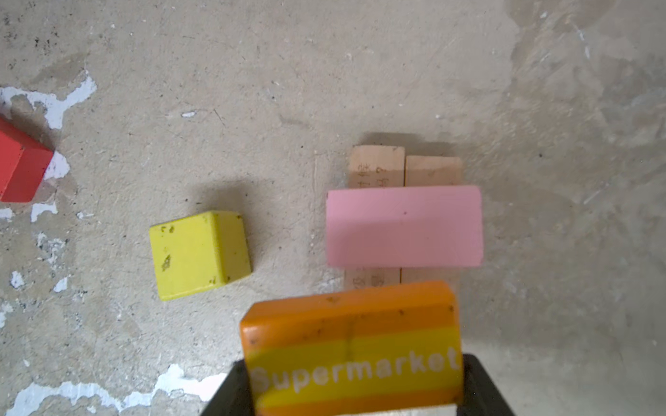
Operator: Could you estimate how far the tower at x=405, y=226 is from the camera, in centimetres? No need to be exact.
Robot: Looks like 12 cm.
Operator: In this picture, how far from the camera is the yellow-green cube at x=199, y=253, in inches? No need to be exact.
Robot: 5 in.
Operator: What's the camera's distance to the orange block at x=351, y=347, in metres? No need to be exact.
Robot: I'd say 0.09 m.
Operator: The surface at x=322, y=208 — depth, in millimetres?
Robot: Roughly 159 mm.
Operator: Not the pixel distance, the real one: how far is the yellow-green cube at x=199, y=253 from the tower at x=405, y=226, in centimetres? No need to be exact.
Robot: Around 8 cm, point to point.
